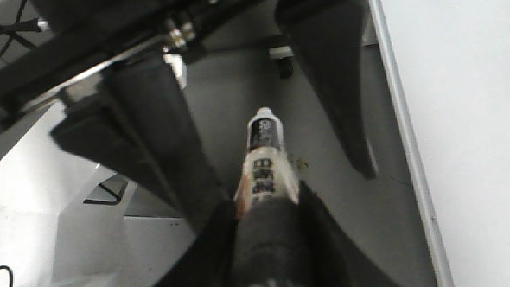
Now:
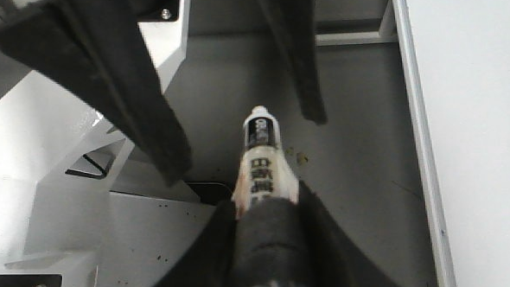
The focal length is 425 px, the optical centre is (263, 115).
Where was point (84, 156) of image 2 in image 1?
[99, 185]
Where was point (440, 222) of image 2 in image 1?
[432, 213]
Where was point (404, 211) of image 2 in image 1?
[408, 206]
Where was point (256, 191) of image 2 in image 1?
moved
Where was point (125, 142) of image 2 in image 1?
hidden
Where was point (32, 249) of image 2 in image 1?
[60, 276]
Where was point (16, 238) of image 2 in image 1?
[44, 267]
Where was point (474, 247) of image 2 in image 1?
[464, 233]
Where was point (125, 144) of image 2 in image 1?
hidden
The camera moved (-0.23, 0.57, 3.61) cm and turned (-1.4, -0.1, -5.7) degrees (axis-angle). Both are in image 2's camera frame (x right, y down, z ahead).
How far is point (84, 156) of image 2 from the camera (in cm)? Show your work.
Same point in image 1: (99, 185)
Lens distortion: small
Corrected for the turn = (99, 185) rotated by (1.4, 0.1, 5.7) degrees = (95, 158)
Parallax in x = 95 − 84 = 11 px
Pixels from centre = 95 − 263 = -168 px
Depth = (focal length × move right − pixels from centre × move ahead) ÷ parallax = (425 × (-0.23) − (-168) × 3.61) ÷ 11 = (-97.75 − (-606.48)) ÷ 11 = 508.73 ÷ 11 = 46.2 cm
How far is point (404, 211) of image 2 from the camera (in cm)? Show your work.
Same point in image 1: (408, 206)
Lens distortion: small
Corrected for the turn = (408, 206) rotated by (1.4, 0.1, 5.7) degrees = (399, 209)
Parallax in x = 399 − 404 = -5 px, too small to triangulate
Estimated depth ≈ 103.3 cm
